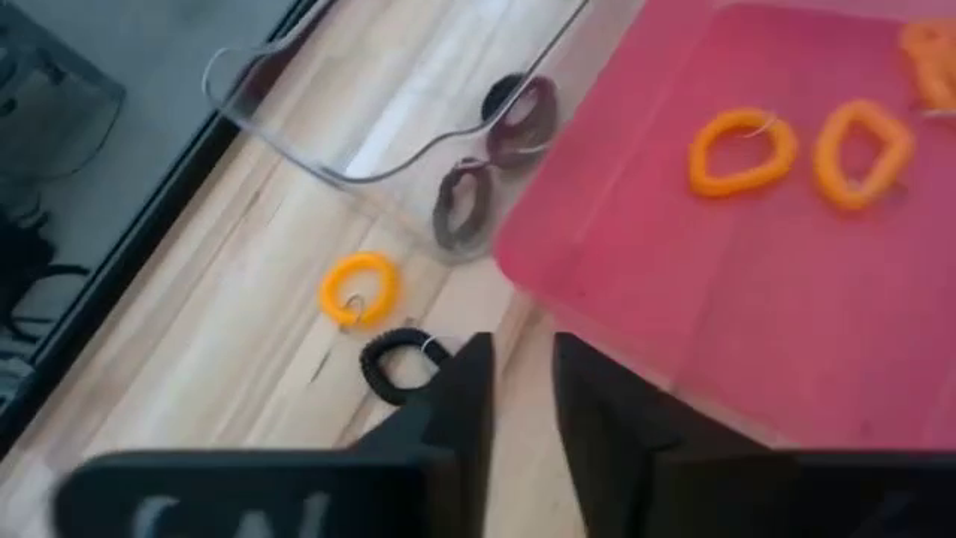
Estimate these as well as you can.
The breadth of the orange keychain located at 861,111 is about 4 centimeters.
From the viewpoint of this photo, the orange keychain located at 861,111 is 25 centimeters away.
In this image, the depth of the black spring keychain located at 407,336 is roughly 28 centimeters.
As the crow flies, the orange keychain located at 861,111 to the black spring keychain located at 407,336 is 27 centimeters.
